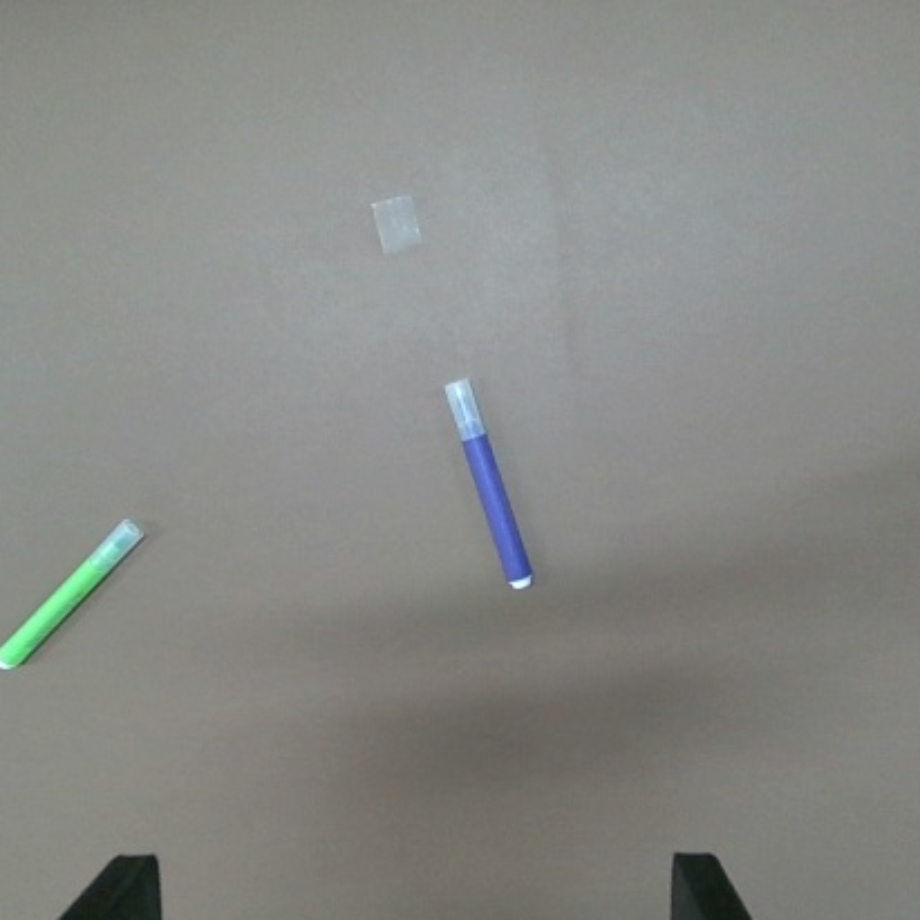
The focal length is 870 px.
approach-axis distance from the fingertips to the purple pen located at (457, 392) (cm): 37.1
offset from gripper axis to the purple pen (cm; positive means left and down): (-0.1, -12.3)
